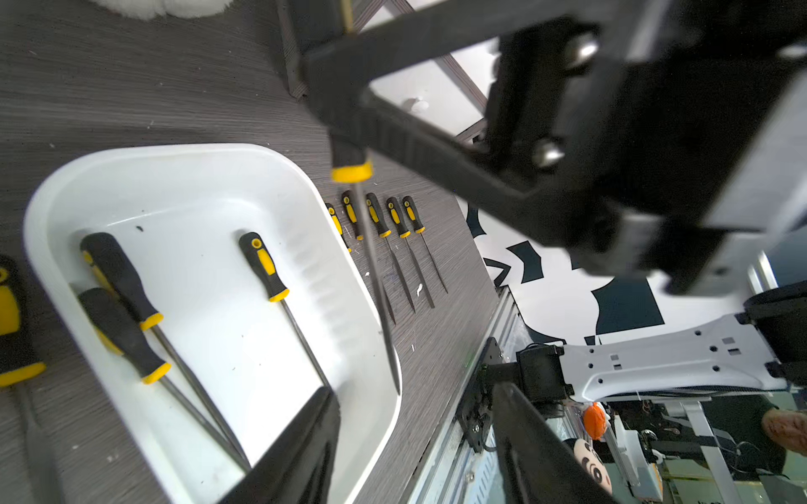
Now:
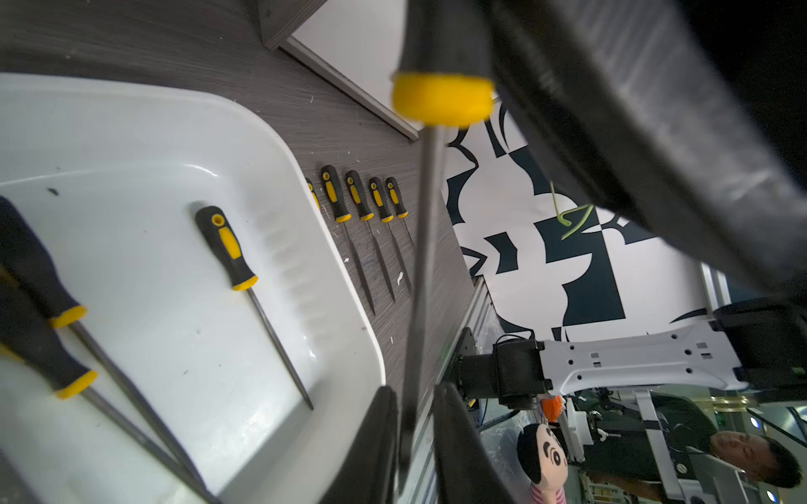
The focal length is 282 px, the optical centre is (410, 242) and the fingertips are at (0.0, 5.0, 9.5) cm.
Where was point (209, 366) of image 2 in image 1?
[251, 364]
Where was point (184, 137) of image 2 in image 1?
[230, 179]
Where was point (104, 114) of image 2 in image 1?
[174, 169]
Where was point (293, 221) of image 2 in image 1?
[316, 241]
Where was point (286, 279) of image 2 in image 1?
[314, 291]
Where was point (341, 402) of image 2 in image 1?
[364, 402]
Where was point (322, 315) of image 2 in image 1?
[345, 322]
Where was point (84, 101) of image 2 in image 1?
[160, 161]
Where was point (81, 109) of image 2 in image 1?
[158, 167]
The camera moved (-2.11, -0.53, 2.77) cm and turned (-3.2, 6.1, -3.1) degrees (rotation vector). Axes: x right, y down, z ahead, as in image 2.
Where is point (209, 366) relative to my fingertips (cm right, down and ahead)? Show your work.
Match in image 1: (251, 364)
Lens distortion: small
Without the rotation = (251, 364) rotated by (3.2, -6.1, 3.1) degrees = (207, 344)
Parallax in y = 344 - 366 = -22 px
Pixels from centre = 344 - 242 = 102 px
Depth = (focal length · move down - pixels from centre · move ahead) / parallax = (282 · (-0.53) - 102 · 2.77) / (-22) = (-149.46 - 282.54) / (-22) = -432 / (-22) = 19.6 cm
Right of the camera ≈ -14.1 cm
Down from the camera ≈ 8.1 cm
Offset = (right, down, depth) - fingertips = (-14.1, 8.1, 19.6) - (0.0, 5.0, 9.5) = (-14.1, 3.1, 10.1) cm
Between the fingers? no
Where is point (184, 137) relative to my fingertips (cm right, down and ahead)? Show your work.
Match in image 1: (230, 179)
Lens distortion: small
Without the rotation = (230, 179) rotated by (3.2, -6.1, 3.1) degrees = (186, 145)
Parallax in y = 145 - 137 = 8 px, too small to triangulate
Estimated depth ≈ 18.1 cm
Right of the camera ≈ -14.6 cm
Down from the camera ≈ -6.4 cm
Offset = (right, down, depth) - fingertips = (-14.6, -6.4, 18.1) - (0.0, 5.0, 9.5) = (-14.6, -11.4, 8.6) cm
Between the fingers? no
